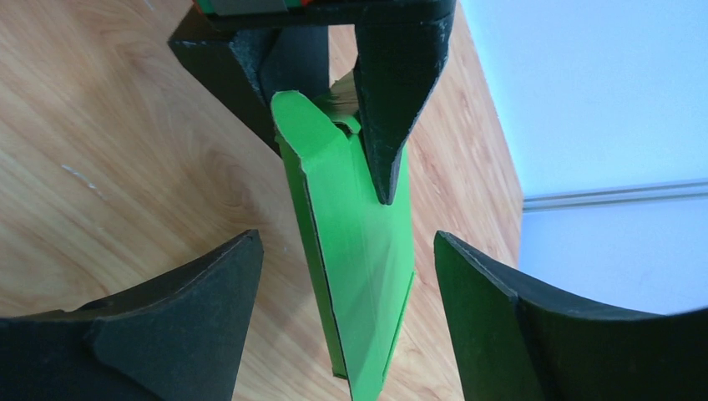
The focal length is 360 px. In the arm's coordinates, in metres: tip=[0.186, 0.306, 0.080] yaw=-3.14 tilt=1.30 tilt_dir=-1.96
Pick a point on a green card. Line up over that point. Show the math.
Green card: at (355, 230)
Where the gripper would land: (336, 241)
Gap right in the picture ≈ -0.020 m, ignoring height (the point only appears right of the landing spot because of the viewpoint)
Gap up in the picture ≈ 0.001 m
Picture right, in the arm's axes = (cos(yaw), sin(yaw)) = (cos(-3.14), sin(-3.14)) = (-1.000, -0.002)
Picture up, in the arm's axes = (-sin(yaw), cos(yaw)) = (0.002, -1.000)
Move = gap right × picture right + gap up × picture up = -0.020 × (-1.000, -0.002) + 0.001 × (0.002, -1.000) = (0.020, -0.001) m
Target = tip + move = (0.186, 0.306) + (0.020, -0.001) = (0.206, 0.305) m
Distance to move = √(0.020² + (-0.001)²) = 0.02002 m
Lined up before moving (within 0.02 m)? 0.02002 ≥ 0.02, so no
